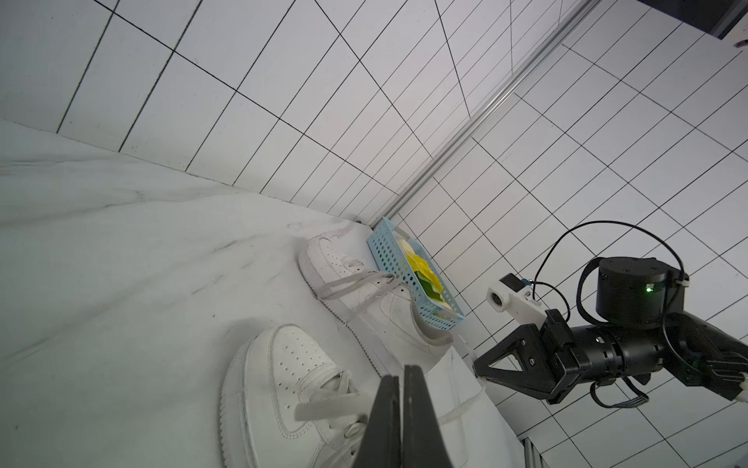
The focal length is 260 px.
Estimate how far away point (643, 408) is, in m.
0.582
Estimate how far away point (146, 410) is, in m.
0.187
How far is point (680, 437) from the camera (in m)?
0.552
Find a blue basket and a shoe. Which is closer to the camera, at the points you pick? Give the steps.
Blue basket: at (442, 319), depth ≈ 62.6 cm
Shoe: at (367, 298), depth ≈ 39.3 cm
Depths: 39.3 < 62.6
Answer: shoe
